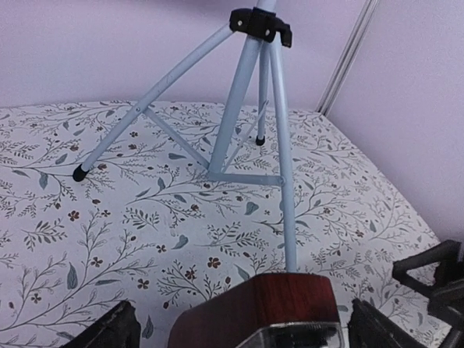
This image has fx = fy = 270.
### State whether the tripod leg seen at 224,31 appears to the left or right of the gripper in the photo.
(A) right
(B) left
(B)

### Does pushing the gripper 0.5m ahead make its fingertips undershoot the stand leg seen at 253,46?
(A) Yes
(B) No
(B)

